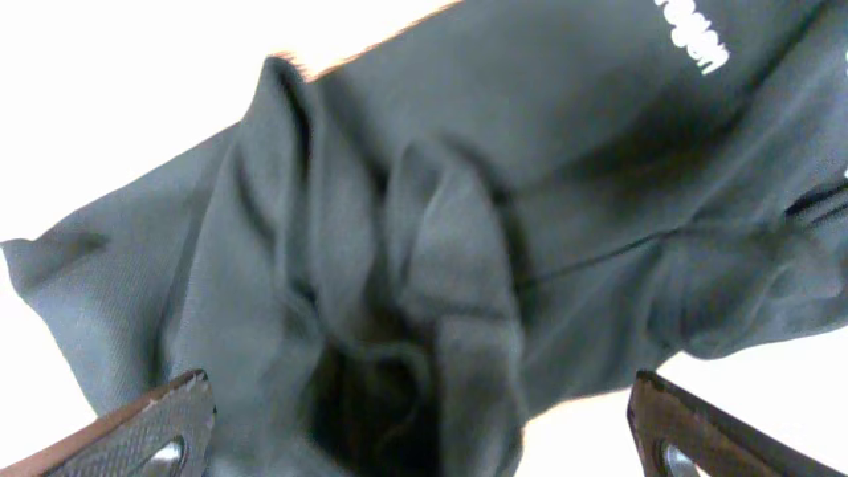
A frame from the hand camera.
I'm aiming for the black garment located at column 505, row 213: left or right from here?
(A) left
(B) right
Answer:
(B)
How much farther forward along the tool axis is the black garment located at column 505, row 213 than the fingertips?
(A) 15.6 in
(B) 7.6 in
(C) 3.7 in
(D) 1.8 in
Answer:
(C)
